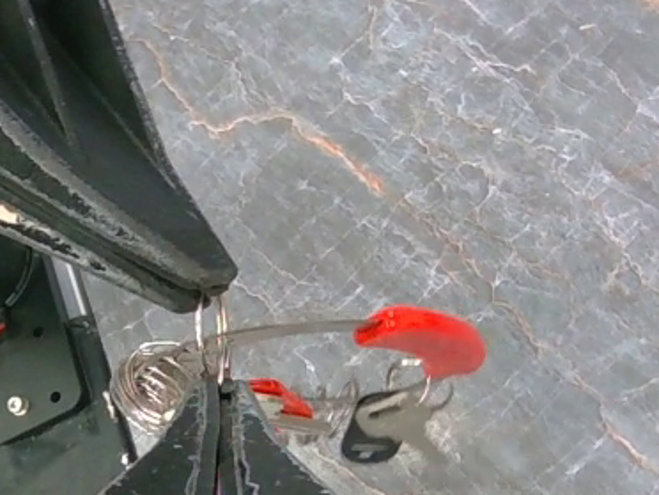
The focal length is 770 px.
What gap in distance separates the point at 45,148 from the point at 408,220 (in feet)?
0.905

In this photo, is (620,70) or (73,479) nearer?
(73,479)

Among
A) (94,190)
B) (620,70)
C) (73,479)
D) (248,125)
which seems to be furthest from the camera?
(248,125)

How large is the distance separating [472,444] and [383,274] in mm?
91

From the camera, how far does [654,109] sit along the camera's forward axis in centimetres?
38.9

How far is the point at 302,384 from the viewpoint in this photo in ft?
1.194

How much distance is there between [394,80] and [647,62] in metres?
0.121

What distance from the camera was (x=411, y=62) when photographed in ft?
1.405

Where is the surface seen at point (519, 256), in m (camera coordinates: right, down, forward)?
(0.087, 0.005, 0.370)

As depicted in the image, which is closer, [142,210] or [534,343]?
[142,210]

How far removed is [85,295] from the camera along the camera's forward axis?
41.0cm

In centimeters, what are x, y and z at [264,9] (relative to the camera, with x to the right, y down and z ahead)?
(-4.0, -14.0, 46.6)

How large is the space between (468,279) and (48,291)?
0.719ft

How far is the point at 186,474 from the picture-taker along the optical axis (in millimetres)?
93

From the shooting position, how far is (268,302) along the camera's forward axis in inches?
15.18

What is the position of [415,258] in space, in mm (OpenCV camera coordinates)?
(40, 6, 380)

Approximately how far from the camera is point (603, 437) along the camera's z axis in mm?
330

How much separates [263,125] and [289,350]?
0.133 m

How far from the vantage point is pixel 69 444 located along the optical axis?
14.62 inches

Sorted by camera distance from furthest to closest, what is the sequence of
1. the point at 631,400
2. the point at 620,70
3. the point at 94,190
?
the point at 620,70 → the point at 631,400 → the point at 94,190

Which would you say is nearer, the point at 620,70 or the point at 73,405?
the point at 73,405

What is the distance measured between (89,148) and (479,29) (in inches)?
12.87

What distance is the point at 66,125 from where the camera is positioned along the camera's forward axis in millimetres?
138
